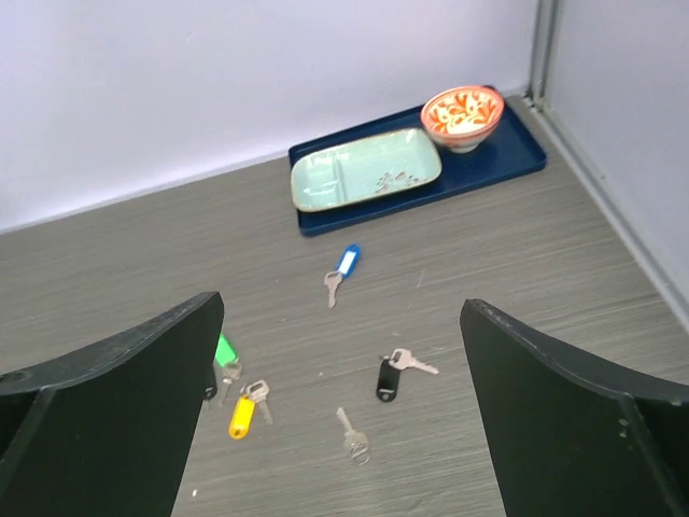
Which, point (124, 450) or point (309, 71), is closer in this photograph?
point (124, 450)

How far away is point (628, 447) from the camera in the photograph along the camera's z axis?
0.063 meters

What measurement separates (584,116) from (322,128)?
402mm

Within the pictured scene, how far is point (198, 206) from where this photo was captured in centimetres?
69.7

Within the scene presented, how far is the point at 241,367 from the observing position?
19.42 inches

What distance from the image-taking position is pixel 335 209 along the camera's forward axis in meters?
0.607

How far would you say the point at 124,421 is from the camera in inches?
3.43

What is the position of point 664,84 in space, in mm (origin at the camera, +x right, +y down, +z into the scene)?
(320, -174, 419)

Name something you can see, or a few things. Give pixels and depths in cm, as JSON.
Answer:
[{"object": "black-tagged key", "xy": [388, 377], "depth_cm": 44.6}]

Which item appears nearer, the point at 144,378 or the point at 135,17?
the point at 144,378

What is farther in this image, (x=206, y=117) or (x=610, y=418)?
(x=206, y=117)

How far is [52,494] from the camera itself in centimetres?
7.0

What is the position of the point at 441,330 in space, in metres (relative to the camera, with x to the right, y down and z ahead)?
(0.106, 0.080, 0.467)

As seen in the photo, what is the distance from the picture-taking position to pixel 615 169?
532 millimetres

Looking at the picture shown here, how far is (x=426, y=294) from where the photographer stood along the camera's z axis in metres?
0.499

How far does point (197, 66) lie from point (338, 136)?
0.241 metres

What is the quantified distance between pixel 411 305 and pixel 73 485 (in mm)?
440

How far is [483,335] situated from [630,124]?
495mm
